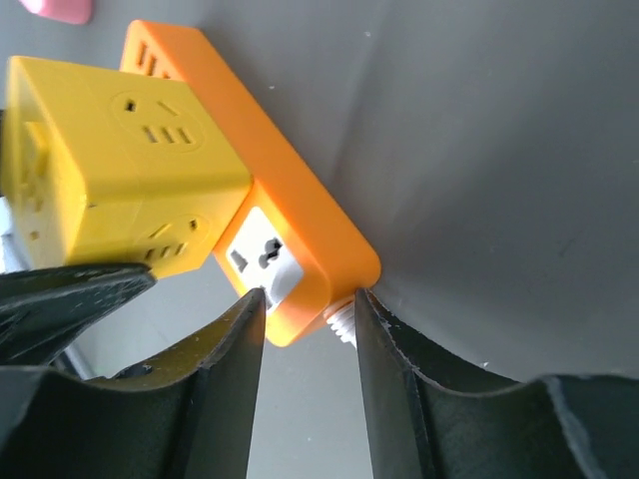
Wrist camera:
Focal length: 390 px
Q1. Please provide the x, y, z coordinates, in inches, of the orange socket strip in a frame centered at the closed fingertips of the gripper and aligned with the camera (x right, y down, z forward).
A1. 0.3, -0.6, -0.4

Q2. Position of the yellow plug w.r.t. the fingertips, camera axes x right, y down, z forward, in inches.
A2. -2.1, -1.6, -1.4

